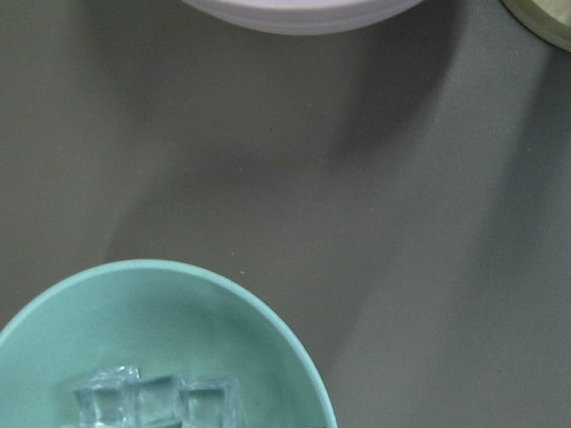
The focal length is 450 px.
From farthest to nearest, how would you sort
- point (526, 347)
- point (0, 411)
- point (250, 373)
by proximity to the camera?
point (526, 347) > point (250, 373) > point (0, 411)

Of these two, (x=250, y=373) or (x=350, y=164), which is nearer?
(x=250, y=373)

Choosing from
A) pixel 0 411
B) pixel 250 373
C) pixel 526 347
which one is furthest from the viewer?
pixel 526 347

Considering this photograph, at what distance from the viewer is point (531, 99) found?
0.749ft

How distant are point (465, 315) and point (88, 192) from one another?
208 mm

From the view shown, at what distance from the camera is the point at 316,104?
23.7 centimetres

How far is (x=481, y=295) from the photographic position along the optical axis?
0.230 metres

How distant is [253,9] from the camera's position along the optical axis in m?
0.143

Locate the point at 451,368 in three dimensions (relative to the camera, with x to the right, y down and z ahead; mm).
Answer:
(85, 79, 230)

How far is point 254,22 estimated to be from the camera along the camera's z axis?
0.158 metres

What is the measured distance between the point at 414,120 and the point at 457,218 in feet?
0.181

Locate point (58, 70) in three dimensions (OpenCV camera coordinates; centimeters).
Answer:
(-12.3, -7.8, 24.9)

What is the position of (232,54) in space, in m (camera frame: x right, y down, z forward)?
(-0.028, -0.085, 0.241)

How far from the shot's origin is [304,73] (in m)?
0.238

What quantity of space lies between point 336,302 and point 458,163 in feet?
0.313

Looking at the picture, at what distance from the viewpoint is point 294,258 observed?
0.779 feet

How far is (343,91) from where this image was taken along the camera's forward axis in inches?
9.30

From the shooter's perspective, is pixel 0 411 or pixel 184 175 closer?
pixel 0 411

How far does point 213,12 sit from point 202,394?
0.495 ft

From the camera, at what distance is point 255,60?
0.787 feet

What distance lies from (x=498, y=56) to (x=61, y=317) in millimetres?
235

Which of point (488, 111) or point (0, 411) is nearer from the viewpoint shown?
point (0, 411)

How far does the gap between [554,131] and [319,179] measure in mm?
122
